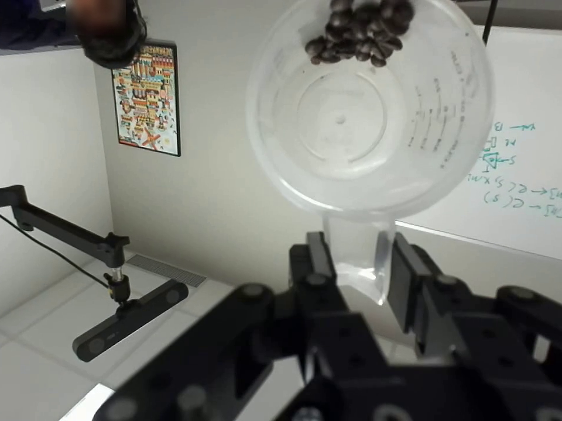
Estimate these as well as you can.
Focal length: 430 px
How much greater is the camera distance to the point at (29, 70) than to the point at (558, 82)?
about 0.42 m

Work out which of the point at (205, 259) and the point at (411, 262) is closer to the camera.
the point at (411, 262)

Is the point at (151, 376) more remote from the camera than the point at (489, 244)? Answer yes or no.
no

